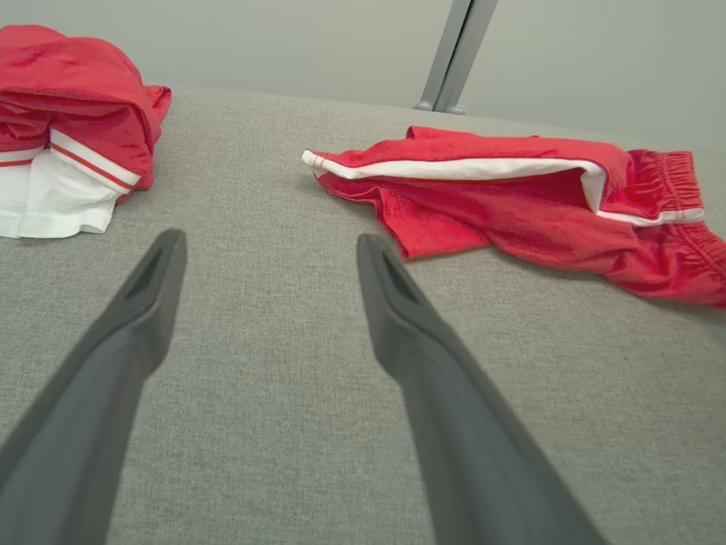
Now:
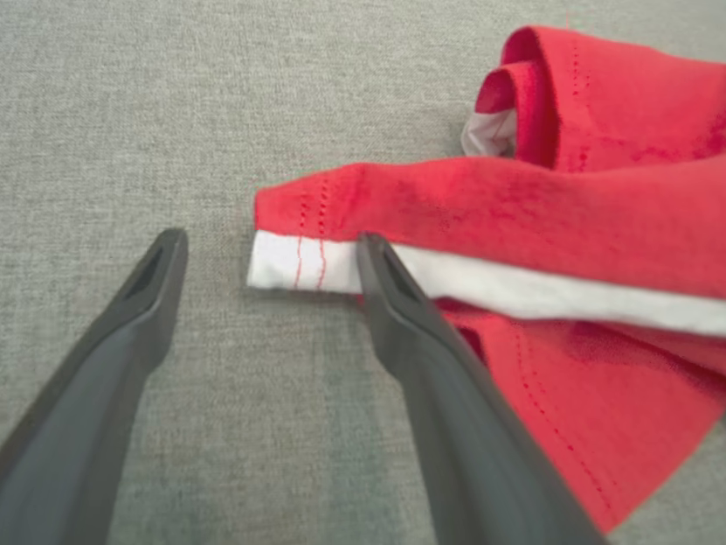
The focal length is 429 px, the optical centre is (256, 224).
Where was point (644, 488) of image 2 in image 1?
[447, 254]
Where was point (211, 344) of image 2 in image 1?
[298, 206]
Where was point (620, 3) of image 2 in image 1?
[512, 131]
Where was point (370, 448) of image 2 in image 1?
[349, 235]
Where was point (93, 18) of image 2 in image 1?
[255, 124]
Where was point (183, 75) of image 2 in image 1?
[290, 142]
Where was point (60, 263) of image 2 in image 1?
[249, 184]
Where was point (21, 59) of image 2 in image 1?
[230, 134]
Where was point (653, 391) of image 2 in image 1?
[458, 233]
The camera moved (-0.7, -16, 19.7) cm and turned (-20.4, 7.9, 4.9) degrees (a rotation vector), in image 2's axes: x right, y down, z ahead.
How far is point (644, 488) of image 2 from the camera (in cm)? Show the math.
Same point in image 1: (447, 254)
Lens distortion: too large to triangulate
Depth by eye ≈ 9.8 cm
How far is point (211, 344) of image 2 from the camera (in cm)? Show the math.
Same point in image 1: (298, 206)
Lens distortion: small
Corrected for the turn = (298, 206) rotated by (20.4, -7.9, -4.9) degrees = (230, 43)
Disparity in y = 43 − 344 = -301 px
Pixels from centre = 43 − 224 = -181 px
Depth = (focal length × move down − pixels from centre × move ahead) ÷ disparity = (429 × (-16) − (-181) × 19.7) ÷ (-301) = (-6864 − (-3565.7)) ÷ (-301) = -3298.3 ÷ (-301) = 11.0 cm
